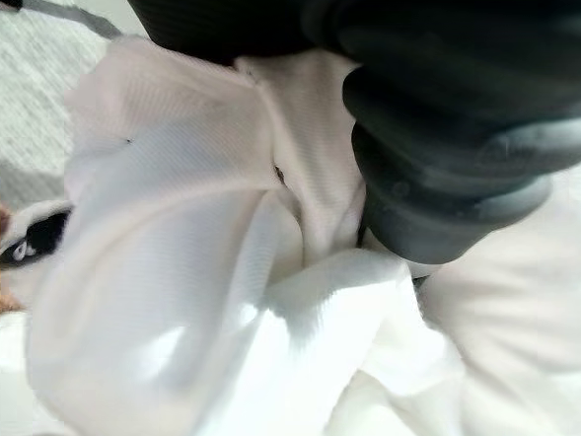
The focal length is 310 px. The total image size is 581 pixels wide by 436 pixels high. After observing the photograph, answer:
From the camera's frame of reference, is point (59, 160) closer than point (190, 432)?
No

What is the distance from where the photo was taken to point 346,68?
0.07 meters

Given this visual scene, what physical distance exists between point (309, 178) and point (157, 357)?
5.0 centimetres

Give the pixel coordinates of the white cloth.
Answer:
(217,276)

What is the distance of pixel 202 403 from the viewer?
6.5 centimetres

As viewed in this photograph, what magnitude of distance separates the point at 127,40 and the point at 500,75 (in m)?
0.07

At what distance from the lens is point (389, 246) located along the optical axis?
73mm

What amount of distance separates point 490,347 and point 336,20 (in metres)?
0.09

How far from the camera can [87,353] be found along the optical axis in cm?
6.3

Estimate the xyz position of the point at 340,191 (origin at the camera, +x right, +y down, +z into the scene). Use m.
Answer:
(0.011, -0.006, 0.068)

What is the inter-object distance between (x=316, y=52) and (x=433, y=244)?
1.91 inches

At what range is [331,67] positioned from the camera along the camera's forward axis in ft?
0.22

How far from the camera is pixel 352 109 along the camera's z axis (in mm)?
64

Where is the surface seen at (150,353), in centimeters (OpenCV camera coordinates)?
(-3.0, 2.9, 6.5)

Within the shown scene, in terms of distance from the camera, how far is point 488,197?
6.3cm

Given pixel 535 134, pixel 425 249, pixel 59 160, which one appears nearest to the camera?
pixel 535 134

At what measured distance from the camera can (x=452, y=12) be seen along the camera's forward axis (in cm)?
4.1

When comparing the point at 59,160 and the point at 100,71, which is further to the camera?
the point at 59,160
